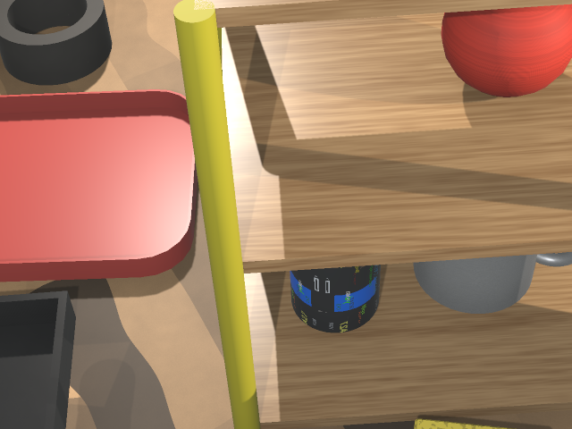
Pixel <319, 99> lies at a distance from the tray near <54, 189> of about 30.6 cm.
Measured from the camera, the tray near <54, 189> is 86.8 cm away.
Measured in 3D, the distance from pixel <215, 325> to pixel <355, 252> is 22.5 cm.
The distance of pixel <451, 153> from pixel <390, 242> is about 8.2 cm.
